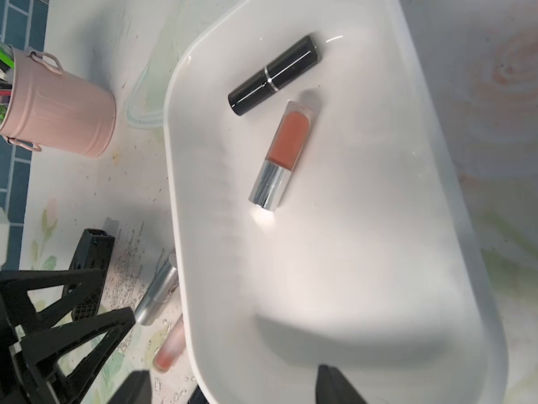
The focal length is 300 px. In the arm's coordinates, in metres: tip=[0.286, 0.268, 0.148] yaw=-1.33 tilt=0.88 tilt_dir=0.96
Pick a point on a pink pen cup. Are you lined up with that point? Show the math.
Pink pen cup: pixel (60, 114)
Spot straight below the gripper: (356, 318)
Error right in the picture ~ -0.298 m
Error up in the picture ~ 0.191 m
Picture right, in the arm's axes = (cos(yaw), sin(yaw)) = (cos(-1.33), sin(-1.33)) = (0.238, -0.971)
Picture up, in the arm's axes = (-sin(yaw), cos(yaw)) = (0.971, 0.238)
Move = error right * picture right + error up * picture up = -0.298 * (0.238, -0.971) + 0.191 * (0.971, 0.238) = (0.115, 0.335) m
Target = tip + move = (0.286, 0.268) + (0.115, 0.335) = (0.401, 0.603) m
Distance to move = sqrt(0.115**2 + 0.335**2) = 0.354 m
Lined up (within 0.02 m)? 0.354 >= 0.02, so no
